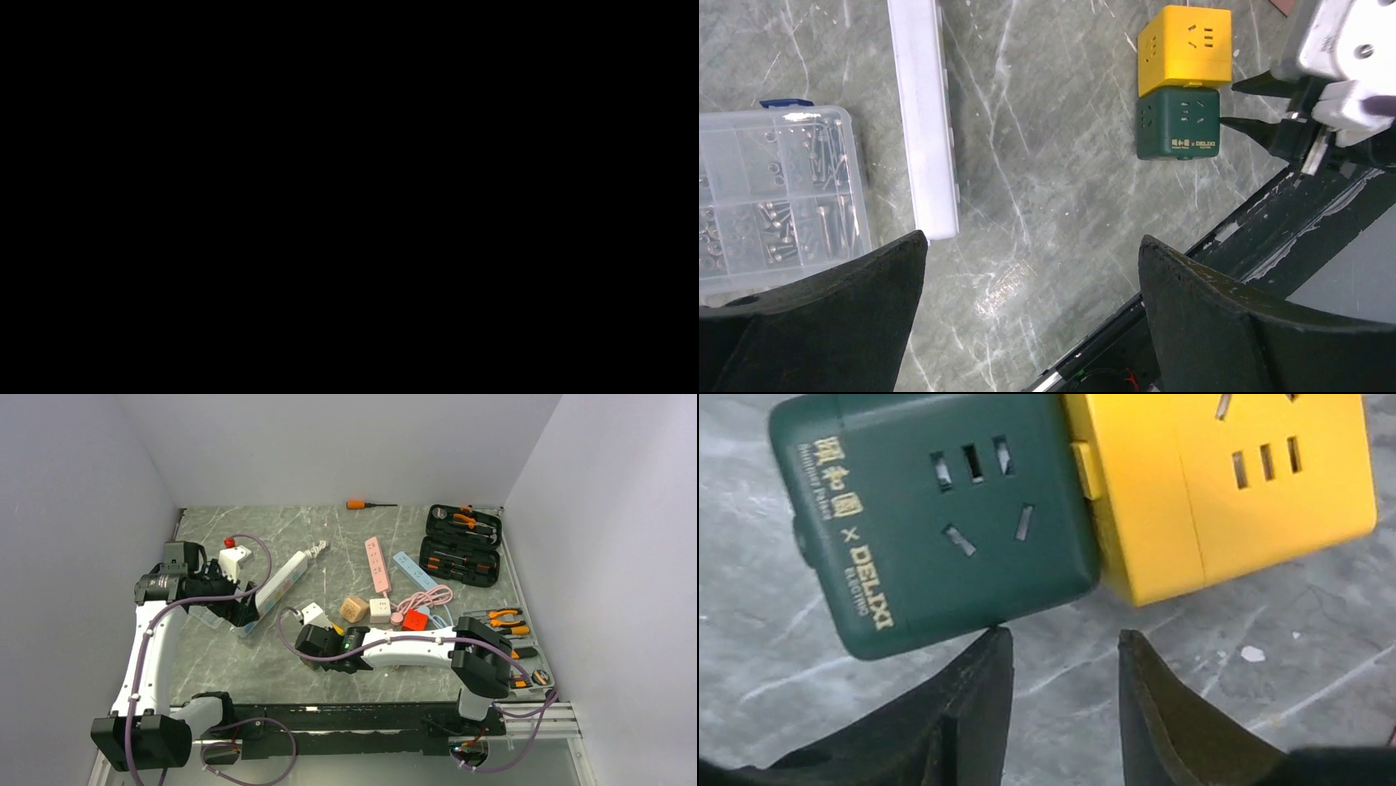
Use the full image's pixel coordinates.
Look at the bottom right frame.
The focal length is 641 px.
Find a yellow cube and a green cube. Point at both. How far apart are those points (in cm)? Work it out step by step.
Yellow cube: at (1233, 431), depth ~ 12.8 cm
Green cube: at (937, 512), depth ~ 13.0 cm
Difference in the image plane ~ 6.2 cm
Depth difference = 13.0 - 12.8 = 0.2 cm
Distance = sqrt(difference in the image plane**2 + depth difference**2) = sqrt(6.2**2 + 0.2**2) = 6.2 cm
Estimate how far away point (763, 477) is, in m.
0.181
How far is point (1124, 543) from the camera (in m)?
0.130
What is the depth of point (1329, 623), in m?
0.209
